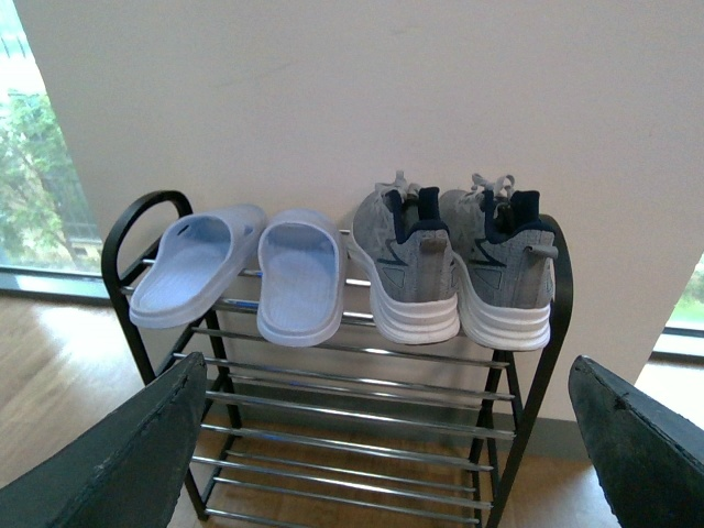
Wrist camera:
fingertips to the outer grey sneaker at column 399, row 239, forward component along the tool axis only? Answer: Looks like 26.3 centimeters.
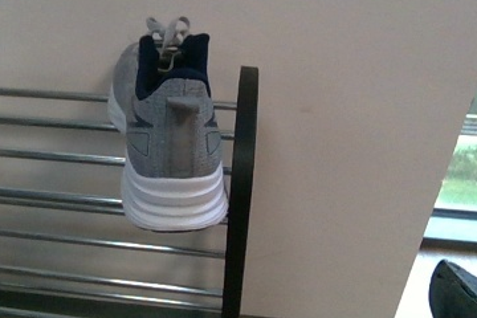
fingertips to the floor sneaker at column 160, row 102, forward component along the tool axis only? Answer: Looks like 24.2 centimeters.
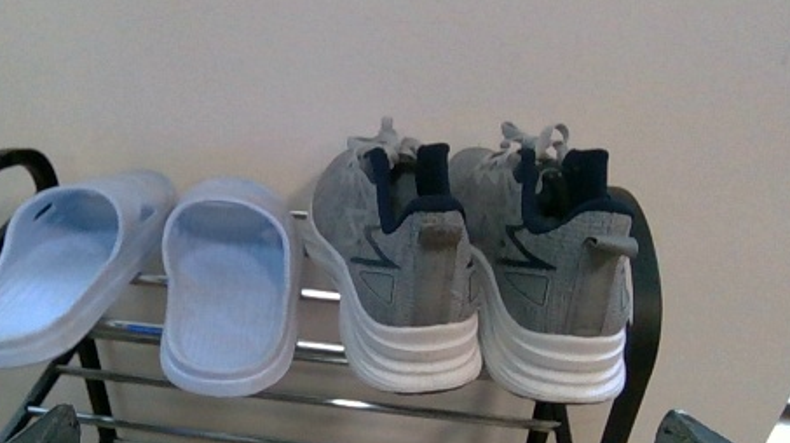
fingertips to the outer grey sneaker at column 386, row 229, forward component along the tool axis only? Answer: Looks like 26.0 centimeters.
